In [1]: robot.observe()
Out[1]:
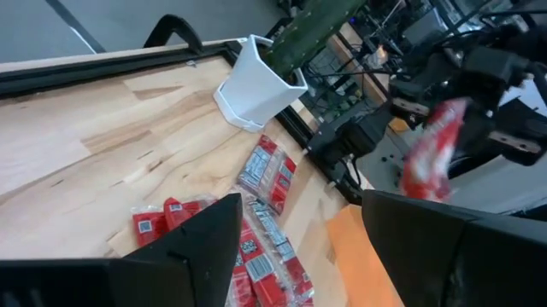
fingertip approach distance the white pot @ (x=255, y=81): 0.42 m
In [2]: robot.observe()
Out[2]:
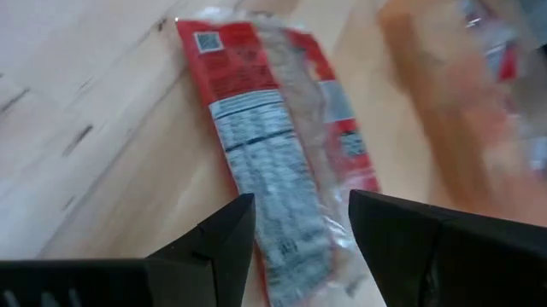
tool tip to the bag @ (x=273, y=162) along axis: 0.04 m
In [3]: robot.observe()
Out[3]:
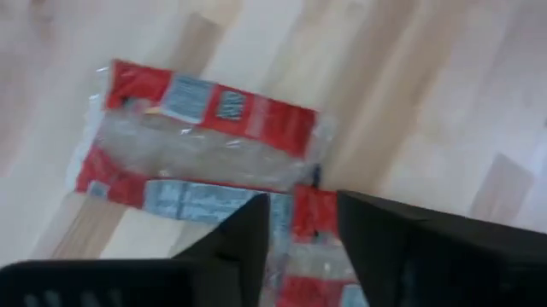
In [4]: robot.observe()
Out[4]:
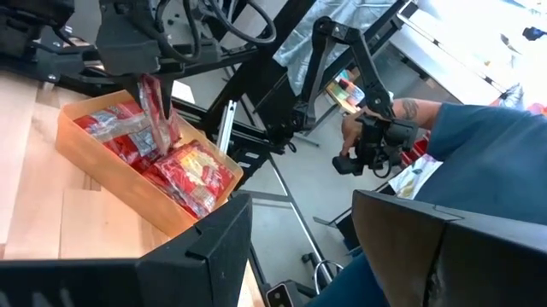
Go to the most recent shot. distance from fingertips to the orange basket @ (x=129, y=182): 0.35 m
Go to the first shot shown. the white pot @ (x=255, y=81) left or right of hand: left
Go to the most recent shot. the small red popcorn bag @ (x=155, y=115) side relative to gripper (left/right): left
